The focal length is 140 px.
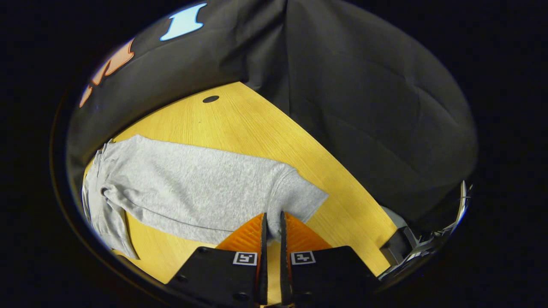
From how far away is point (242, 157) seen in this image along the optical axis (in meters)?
0.198

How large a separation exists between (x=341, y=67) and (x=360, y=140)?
1.130ft

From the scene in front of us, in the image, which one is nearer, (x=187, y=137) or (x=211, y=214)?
(x=211, y=214)

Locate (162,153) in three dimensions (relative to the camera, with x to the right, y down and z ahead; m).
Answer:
(-0.211, -0.008, 0.194)

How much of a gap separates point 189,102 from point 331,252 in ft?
1.678

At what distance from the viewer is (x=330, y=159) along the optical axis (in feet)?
0.685

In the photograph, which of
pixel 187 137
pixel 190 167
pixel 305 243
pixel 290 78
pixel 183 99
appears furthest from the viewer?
pixel 290 78

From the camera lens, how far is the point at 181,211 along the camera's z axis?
128mm

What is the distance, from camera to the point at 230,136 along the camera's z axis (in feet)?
0.792

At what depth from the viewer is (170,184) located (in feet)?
0.498

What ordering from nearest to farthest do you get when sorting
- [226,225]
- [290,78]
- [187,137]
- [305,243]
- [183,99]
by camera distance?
[305,243] → [226,225] → [187,137] → [183,99] → [290,78]

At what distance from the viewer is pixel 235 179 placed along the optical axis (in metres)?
0.172

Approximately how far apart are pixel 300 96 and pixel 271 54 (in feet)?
0.883

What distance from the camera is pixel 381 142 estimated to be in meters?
0.420

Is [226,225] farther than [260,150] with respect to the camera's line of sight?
No

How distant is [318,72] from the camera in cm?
44.1

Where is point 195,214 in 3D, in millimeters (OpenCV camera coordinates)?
(-95, 77, 132)

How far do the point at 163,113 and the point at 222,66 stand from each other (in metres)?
0.278

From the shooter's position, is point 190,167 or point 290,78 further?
point 290,78

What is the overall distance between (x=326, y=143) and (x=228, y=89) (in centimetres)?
50.7

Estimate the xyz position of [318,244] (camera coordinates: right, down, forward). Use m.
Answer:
(0.030, 0.068, 0.072)

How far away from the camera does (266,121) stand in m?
0.270

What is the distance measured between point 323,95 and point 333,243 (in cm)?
57.7
